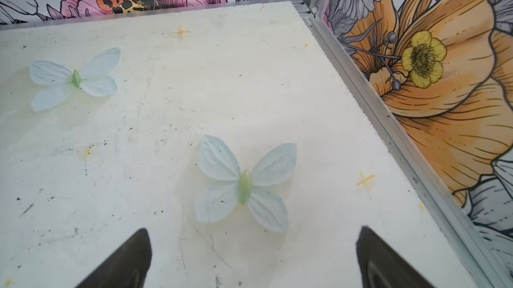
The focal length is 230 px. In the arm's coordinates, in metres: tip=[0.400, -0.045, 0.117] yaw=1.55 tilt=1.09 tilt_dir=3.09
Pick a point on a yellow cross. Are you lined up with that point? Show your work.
Yellow cross: at (365, 180)
Where the gripper would land if lowered straight down: (243, 263)
Gap right in the image: about 0.125 m
Gap up in the image: about 0.067 m
Image right, in the arm's axes = (cos(yaw), sin(yaw)) = (cos(1.55), sin(1.55)) = (0.021, 1.000)
Image up, in the arm's axes = (-sin(yaw), cos(yaw)) = (-1.000, 0.021)
Move = gap right * image right + gap up * image up = 0.125 * (0.021, 1.000) + 0.067 * (-1.000, 0.021) = (-0.064, 0.126) m
Goal = tip + move = (0.400, -0.045) + (-0.064, 0.126) = (0.336, 0.081) m
Distance to move = sqrt((-0.064)^2 + 0.126^2) = 0.141 m
Lined up (within 0.02 m)? 0.141 >= 0.02, so no
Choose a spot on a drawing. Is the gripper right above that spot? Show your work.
Drawing: at (238, 187)
Where the gripper would land if lowered straight down: (243, 263)
Gap right in the image: about -0.005 m
Gap up in the image: about 0.058 m
Image right, in the arm's axes = (cos(yaw), sin(yaw)) = (cos(1.55), sin(1.55)) = (0.021, 1.000)
Image up, in the arm's axes = (-sin(yaw), cos(yaw)) = (-1.000, 0.021)
Move = gap right * image right + gap up * image up = -0.005 * (0.021, 1.000) + 0.058 * (-1.000, 0.021) = (-0.058, -0.004) m
Goal = tip + move = (0.400, -0.045) + (-0.058, -0.004) = (0.342, -0.049) m
Distance to move = sqrt((-0.058)^2 + (-0.004)^2) = 0.058 m
Lined up (within 0.02 m)? 0.058 >= 0.02, so no
